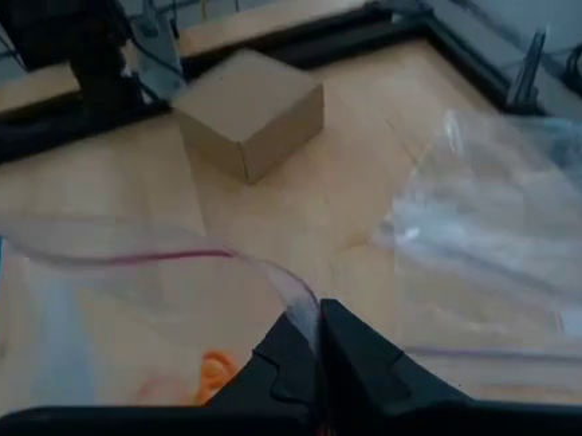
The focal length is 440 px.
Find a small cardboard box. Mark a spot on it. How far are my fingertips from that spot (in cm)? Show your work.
Where the fingertips would meet: pixel (312, 317), depth ≈ 10.9 cm
Small cardboard box: pixel (248, 109), depth ≈ 39.1 cm
Ahead = object depth - fingertip depth = 39.1 - 10.9 = 28.2 cm
Right of the fingertips ≈ -3.0 cm
Down from the fingertips ≈ -13.8 cm
Straight-line distance = sqrt(ahead^2 + right^2 + down^2) = sqrt(28.2^2 + (-3.0)^2 + (-13.8)^2) = 31.5 cm
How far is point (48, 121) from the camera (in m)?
0.49
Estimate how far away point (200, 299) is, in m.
0.34
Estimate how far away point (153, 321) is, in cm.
33.4
